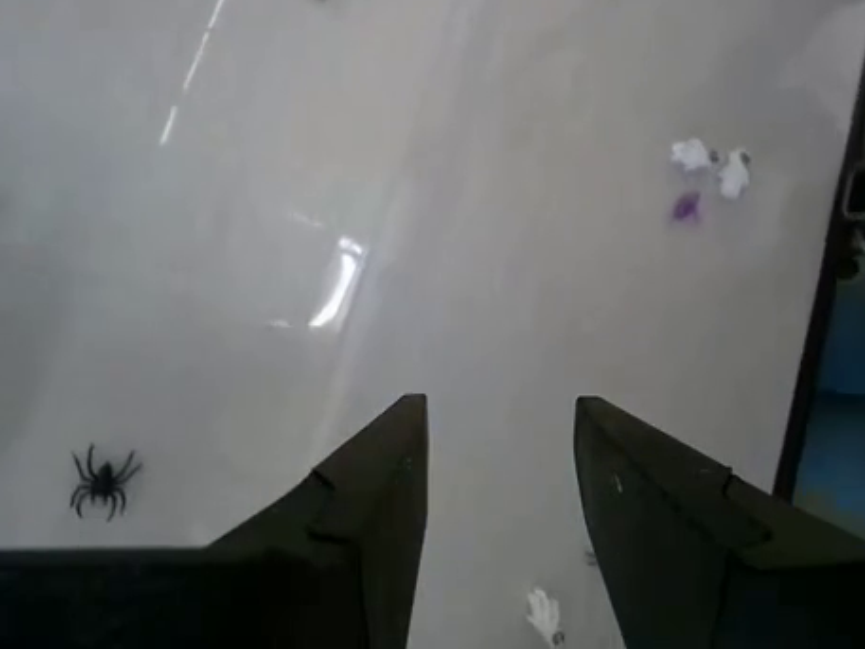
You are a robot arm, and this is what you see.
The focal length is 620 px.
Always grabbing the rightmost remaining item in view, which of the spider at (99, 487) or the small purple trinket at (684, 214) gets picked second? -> the spider
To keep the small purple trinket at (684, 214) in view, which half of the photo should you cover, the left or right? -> left
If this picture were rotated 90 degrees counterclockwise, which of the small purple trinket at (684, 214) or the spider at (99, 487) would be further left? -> the small purple trinket
